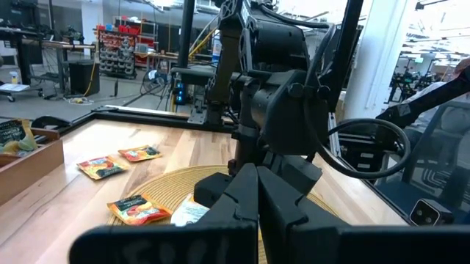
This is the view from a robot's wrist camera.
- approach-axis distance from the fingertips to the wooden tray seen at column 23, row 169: 9 in.
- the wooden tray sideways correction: 14 in left.
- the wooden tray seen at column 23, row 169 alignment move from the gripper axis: 14 in left, then 5 in down.
